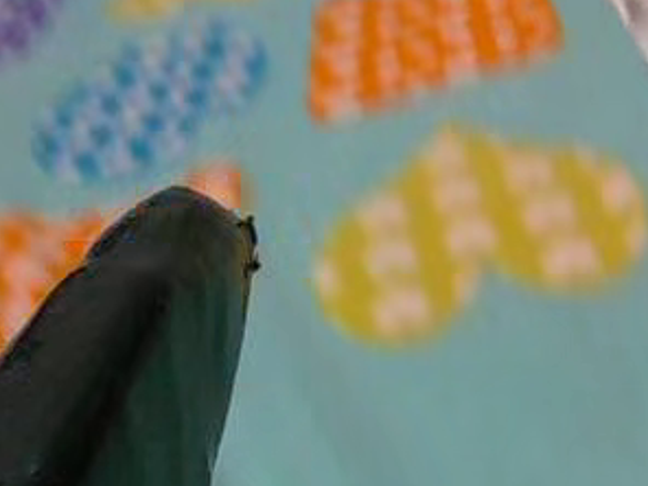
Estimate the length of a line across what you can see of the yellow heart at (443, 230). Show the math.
Actual size ~ 13.2 cm
Edges: (313, 269), (634, 173)
Size in the image = sqrt((634 - 313)**2 + (269 - 173)**2) = 335 px
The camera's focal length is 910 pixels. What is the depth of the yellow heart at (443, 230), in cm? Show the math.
Distance from the camera = focal length * actual size / size in the image = 910 * 13.2 / 335 = 35.9 cm
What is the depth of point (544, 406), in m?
0.277
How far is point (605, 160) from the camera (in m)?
0.367
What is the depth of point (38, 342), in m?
0.068
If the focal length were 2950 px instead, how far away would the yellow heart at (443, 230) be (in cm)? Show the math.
Distance from the camera = focal length * actual size / size in the image = 2950 * 13.2 / 335 = 116.2 cm
